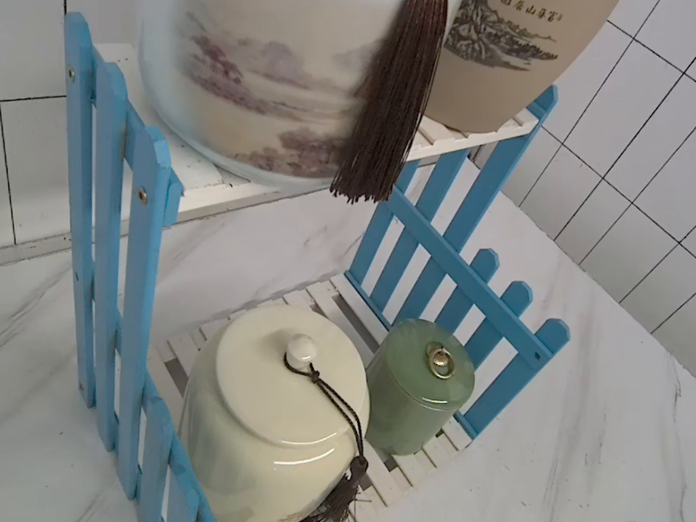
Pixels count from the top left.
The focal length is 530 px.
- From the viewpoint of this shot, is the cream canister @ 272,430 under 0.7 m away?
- Yep.
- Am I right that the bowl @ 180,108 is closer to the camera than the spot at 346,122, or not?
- Not in view.
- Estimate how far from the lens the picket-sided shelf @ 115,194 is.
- 0.237 m.
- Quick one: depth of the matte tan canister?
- 0.265 m.
